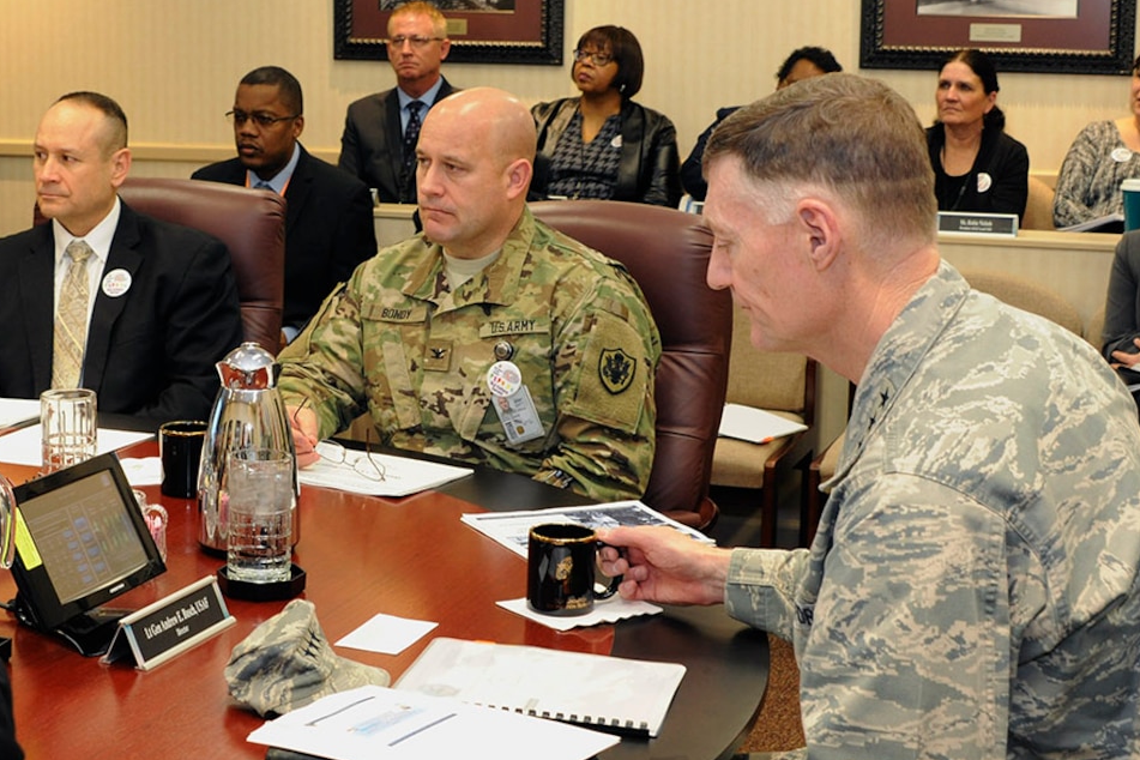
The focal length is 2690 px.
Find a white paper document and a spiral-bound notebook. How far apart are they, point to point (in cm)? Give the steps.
White paper document: pixel (438, 741), depth: about 236.1 cm
Spiral-bound notebook: pixel (550, 683), depth: about 258.4 cm
Gap in the image plane: about 12.2 cm
Depth gap = 258.4 - 236.1 = 22.3 cm
Distance = sqrt(gap in the image plane^2 + depth gap^2) = sqrt(12.2^2 + 22.3^2) = 25.4 cm
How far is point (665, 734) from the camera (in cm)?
251.2
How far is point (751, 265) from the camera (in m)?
2.56
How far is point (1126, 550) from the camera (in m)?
2.34
